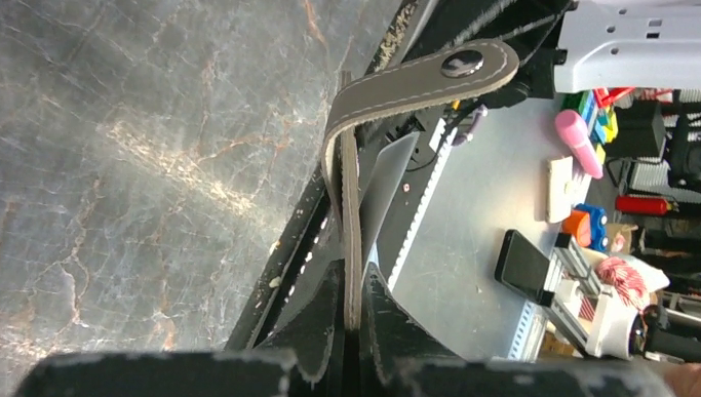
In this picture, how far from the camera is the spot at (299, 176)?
roughly 38.5 cm

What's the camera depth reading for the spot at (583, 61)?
roughly 34.6 cm

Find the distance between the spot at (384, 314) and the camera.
roughly 9.3 cm

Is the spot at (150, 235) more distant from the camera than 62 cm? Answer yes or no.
no

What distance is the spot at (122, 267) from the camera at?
roughly 29.0 cm

